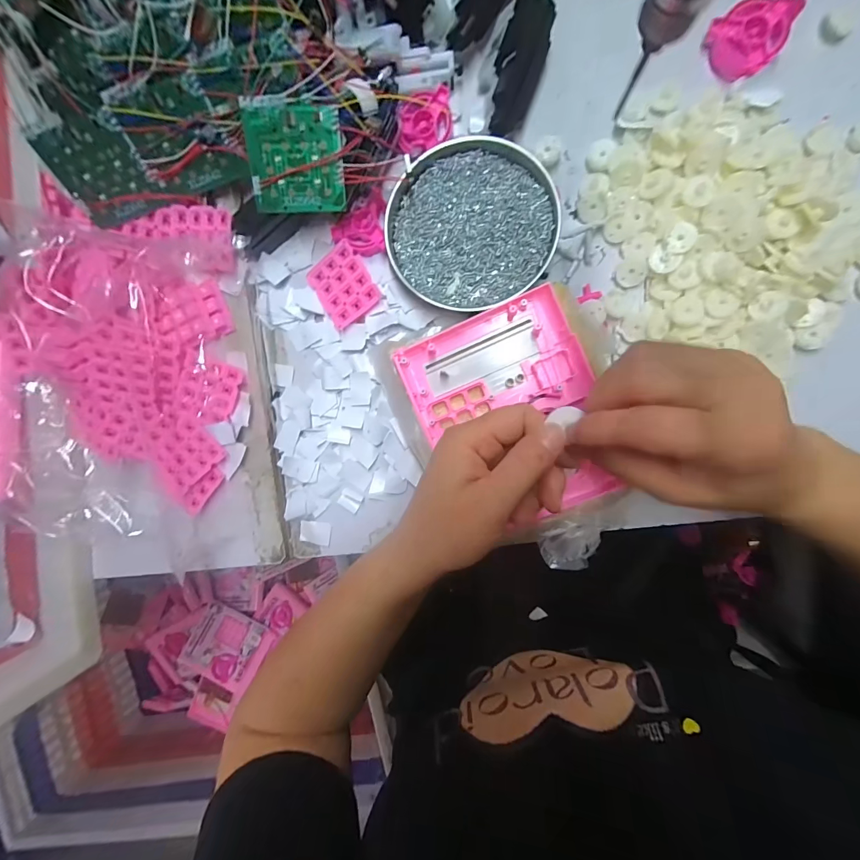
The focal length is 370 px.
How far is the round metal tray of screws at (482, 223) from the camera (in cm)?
30.7
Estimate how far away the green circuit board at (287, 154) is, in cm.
29.0
